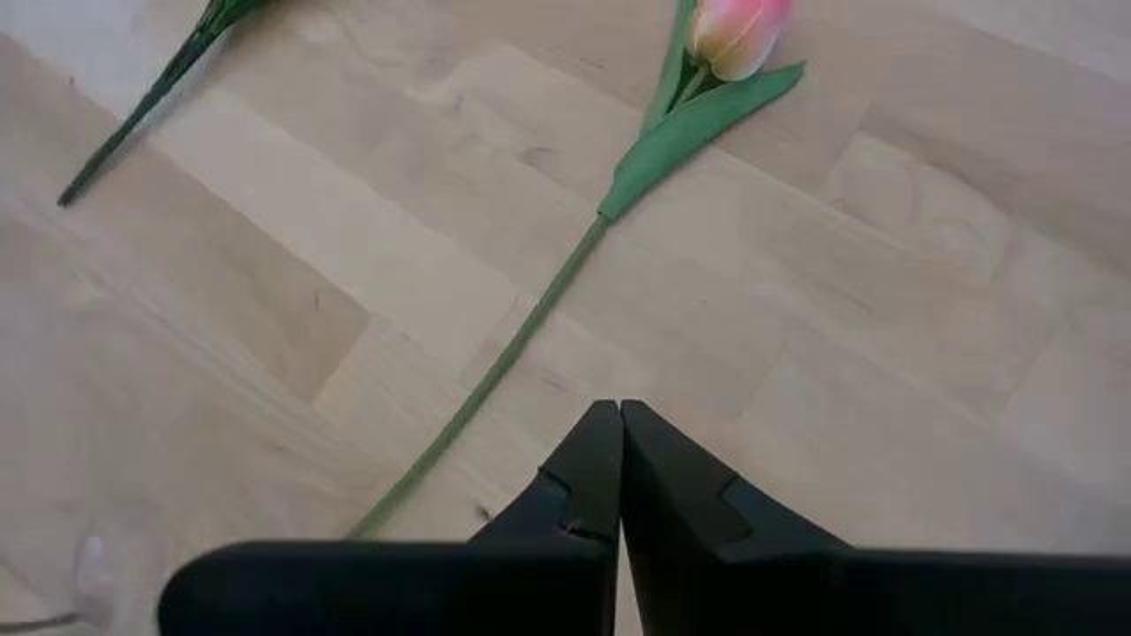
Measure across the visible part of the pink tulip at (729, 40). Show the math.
Real span ≈ 3.3 cm
Opposite edges: (688, 40), (776, 40)
Apparent span = 776 - 688 = 88 px
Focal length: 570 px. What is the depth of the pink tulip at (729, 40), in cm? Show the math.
Depth = focal length × real span / apparent span = 570 × 3.3 / 88 = 21.4 cm
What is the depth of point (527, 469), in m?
0.22
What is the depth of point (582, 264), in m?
0.24
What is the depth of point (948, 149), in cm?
21.9
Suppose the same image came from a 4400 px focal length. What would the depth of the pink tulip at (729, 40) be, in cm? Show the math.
Depth = focal length × real span / apparent span = 4400 × 3.3 / 88 = 165.0 cm
